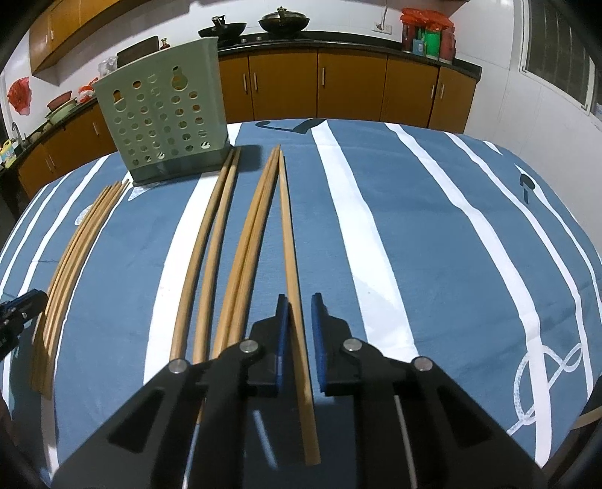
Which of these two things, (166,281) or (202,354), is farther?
(166,281)

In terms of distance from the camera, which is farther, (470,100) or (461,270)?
(470,100)

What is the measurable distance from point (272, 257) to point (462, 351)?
14.3cm

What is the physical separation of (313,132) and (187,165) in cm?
17.4

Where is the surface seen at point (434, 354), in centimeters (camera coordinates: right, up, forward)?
(7.9, -6.4, 10.8)

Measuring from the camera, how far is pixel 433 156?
269mm

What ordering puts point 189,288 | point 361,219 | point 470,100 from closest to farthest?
point 189,288
point 361,219
point 470,100

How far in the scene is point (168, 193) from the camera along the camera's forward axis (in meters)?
0.211

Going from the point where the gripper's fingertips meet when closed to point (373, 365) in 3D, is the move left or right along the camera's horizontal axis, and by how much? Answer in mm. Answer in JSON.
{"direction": "right", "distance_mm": 23}

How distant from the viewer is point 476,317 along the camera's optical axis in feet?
0.392

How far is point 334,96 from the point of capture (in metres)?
1.164

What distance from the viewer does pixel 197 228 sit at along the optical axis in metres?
0.176

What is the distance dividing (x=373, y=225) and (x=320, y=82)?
130.0 centimetres

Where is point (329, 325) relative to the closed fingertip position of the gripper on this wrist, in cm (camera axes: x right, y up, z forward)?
(1.1, 0.3, -3.8)

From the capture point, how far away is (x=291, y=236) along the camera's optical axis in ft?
0.545

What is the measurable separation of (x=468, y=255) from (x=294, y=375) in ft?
0.532

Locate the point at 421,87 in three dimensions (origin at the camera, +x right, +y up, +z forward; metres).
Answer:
(0.785, 1.019, 1.075)

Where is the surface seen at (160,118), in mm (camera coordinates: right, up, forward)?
(-138, 125, 173)

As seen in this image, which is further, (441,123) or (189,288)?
(441,123)

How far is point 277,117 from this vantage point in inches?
49.14

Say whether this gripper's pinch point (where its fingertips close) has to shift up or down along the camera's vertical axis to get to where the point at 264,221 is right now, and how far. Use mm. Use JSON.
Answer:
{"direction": "up", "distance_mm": 55}

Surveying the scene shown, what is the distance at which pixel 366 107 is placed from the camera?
3.997 ft

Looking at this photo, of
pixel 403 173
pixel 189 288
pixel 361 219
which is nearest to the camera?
pixel 189 288

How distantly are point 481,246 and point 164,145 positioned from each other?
12.85 inches

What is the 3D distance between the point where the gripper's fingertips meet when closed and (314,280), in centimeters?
2.3

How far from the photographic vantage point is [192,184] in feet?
0.714

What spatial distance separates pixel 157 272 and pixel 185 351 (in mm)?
67
